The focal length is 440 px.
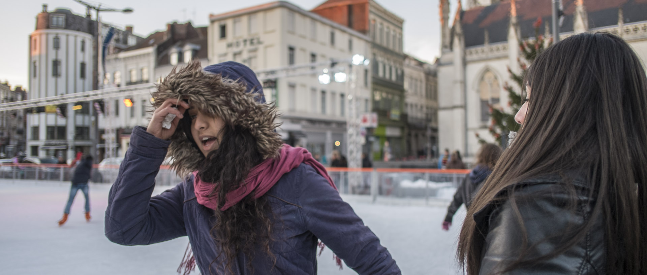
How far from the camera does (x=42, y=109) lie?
154 inches

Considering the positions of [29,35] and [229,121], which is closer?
[229,121]

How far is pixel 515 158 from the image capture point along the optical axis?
0.92 meters

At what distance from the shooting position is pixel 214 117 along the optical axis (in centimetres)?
167

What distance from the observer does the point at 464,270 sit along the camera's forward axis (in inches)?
44.2

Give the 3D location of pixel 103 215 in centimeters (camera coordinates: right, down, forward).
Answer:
(-470, 166, 930)

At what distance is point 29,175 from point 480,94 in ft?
106

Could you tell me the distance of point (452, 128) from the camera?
35.3 metres

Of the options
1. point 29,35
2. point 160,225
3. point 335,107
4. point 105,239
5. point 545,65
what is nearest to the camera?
point 545,65

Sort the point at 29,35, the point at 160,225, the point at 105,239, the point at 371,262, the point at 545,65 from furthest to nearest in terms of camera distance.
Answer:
the point at 105,239
the point at 29,35
the point at 160,225
the point at 371,262
the point at 545,65

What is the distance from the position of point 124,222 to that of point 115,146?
10.8 feet

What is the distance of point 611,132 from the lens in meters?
0.84

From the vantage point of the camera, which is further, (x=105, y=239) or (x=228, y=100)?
(x=105, y=239)

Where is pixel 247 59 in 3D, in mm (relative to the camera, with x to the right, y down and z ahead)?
(-4935, -5100, 28391)

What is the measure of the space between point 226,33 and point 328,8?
1167 cm

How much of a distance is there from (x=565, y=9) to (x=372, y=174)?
7.99 m

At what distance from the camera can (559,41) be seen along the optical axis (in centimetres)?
96

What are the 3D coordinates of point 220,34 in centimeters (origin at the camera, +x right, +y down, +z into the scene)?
(-692, -695, 2925)

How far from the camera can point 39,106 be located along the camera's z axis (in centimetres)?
389

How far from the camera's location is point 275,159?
5.43 ft

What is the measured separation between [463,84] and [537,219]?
34.7 metres

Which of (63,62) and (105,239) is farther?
(105,239)

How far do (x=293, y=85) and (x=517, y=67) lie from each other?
1505cm
